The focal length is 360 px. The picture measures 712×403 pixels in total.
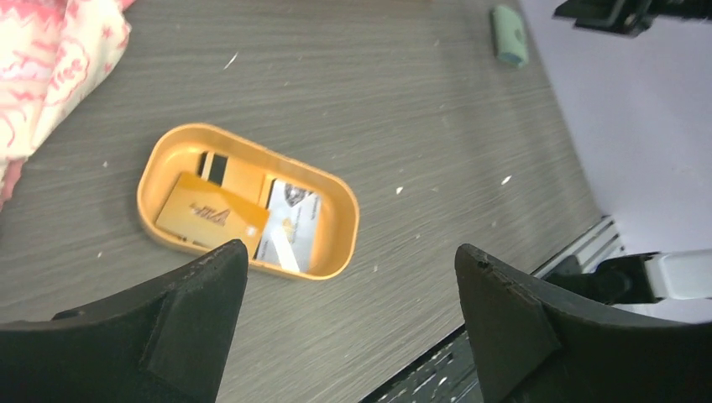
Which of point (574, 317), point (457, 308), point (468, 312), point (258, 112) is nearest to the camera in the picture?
point (574, 317)

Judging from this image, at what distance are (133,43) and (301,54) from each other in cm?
17.1

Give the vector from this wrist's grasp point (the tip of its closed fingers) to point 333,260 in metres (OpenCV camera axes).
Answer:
(-0.019, 0.039, 0.214)

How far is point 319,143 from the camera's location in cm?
40.8

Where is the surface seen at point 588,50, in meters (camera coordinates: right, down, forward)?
(0.461, -0.302, 0.709)

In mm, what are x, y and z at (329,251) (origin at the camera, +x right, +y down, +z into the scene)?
(-27, 49, 373)

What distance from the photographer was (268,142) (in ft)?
1.23

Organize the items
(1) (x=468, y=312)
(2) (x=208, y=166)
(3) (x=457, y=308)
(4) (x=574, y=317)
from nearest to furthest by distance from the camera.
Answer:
(4) (x=574, y=317), (1) (x=468, y=312), (2) (x=208, y=166), (3) (x=457, y=308)

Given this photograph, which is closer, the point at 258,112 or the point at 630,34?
the point at 258,112

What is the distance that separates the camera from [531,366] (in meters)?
0.08

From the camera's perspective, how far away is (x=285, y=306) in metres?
0.35

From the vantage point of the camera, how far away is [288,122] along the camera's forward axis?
39.2 cm

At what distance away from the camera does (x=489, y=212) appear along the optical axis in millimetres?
549

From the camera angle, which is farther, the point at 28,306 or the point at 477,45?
the point at 477,45

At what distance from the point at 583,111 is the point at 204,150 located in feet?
2.47

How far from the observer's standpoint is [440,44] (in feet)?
1.88

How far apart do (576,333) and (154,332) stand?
0.285 ft

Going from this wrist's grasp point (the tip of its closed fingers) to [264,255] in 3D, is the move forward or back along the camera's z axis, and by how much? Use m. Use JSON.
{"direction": "forward", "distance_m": 0.188}

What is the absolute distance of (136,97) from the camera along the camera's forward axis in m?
0.31

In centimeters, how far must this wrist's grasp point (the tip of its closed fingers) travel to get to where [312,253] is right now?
22.4

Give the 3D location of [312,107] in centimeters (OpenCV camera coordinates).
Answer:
(-4.9, -11.0, 41.4)

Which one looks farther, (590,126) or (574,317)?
(590,126)

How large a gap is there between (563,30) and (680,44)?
19.3cm

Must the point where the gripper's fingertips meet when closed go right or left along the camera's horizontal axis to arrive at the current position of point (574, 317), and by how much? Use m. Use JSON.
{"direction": "right", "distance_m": 0.044}

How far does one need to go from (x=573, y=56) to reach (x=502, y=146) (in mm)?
310

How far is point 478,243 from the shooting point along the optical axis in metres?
0.52

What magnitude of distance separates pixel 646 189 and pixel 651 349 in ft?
2.79
